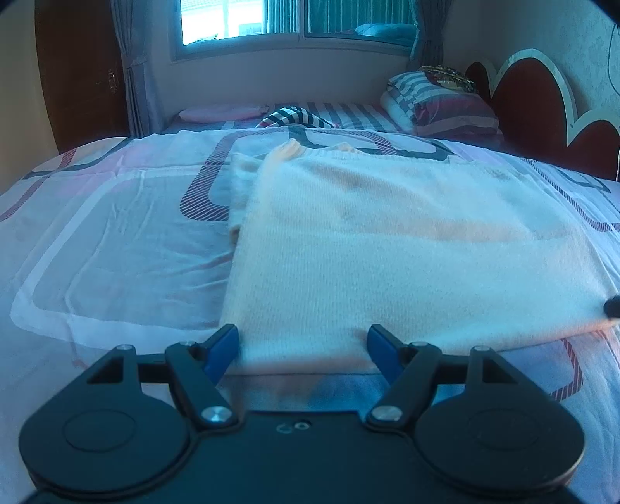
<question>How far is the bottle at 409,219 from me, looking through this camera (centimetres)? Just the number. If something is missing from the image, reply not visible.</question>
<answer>not visible</answer>
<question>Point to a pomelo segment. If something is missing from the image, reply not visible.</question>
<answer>not visible</answer>
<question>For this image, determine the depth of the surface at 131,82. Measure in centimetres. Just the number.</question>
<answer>131.1</answer>
